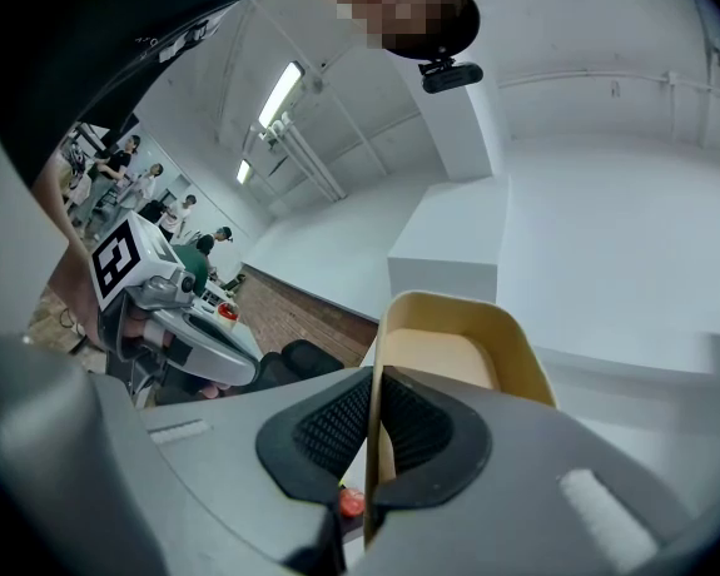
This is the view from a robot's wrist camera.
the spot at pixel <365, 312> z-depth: 92.5 cm
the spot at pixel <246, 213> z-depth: 452.4 cm
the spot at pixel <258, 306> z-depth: 222.4 cm
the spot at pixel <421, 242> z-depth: 64.2 cm
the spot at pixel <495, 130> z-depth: 65.1 cm
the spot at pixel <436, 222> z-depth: 65.8 cm
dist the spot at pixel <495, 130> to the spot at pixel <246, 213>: 553.5 cm
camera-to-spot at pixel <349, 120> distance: 156.9 cm
